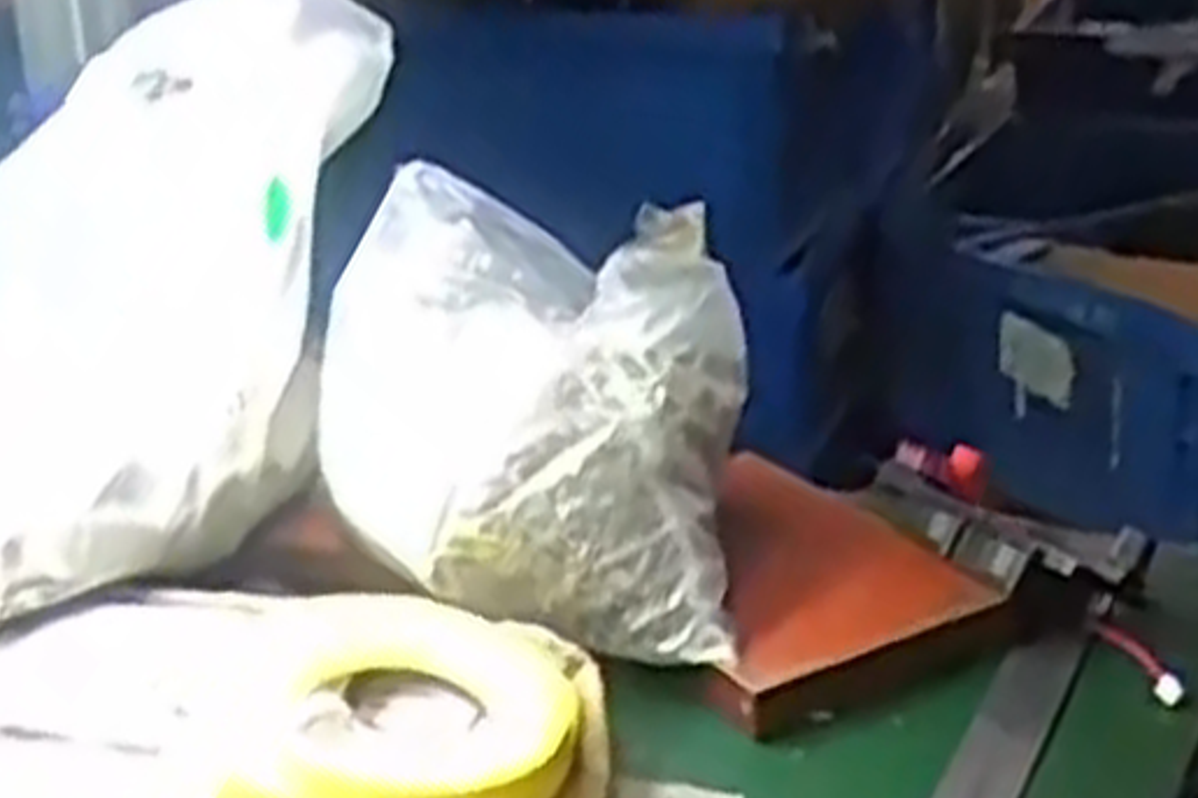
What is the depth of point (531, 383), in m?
0.656
